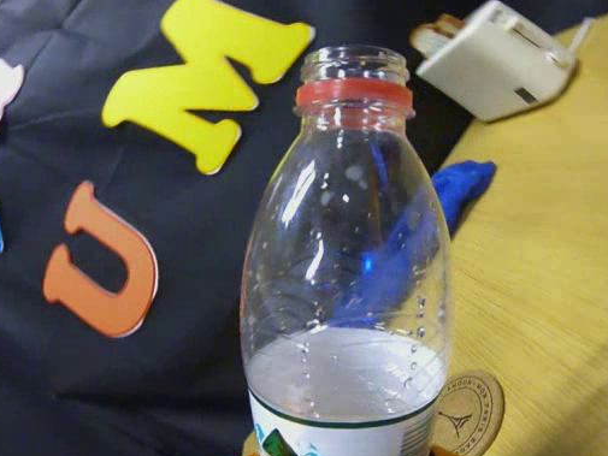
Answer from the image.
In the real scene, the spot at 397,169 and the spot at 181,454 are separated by 909 millimeters, point to point.
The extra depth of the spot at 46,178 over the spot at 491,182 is 225 millimeters.
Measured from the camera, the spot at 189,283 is 668 millimeters away.
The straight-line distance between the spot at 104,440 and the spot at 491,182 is 935 millimeters.
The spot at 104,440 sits 650 millimeters from the camera.
